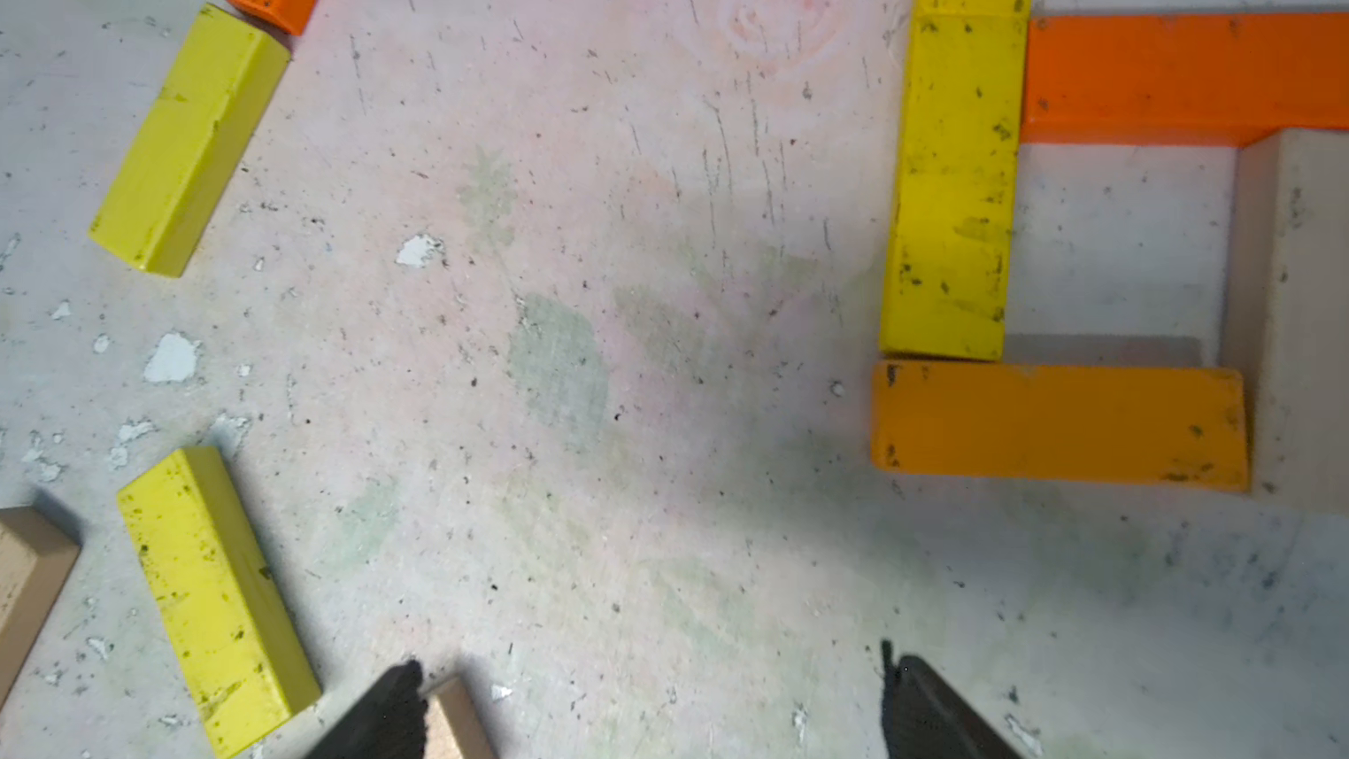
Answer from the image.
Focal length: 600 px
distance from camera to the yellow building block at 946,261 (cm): 16.4
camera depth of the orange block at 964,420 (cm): 15.9
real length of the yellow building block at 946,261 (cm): 9.0
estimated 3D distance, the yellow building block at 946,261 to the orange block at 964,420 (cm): 4.0
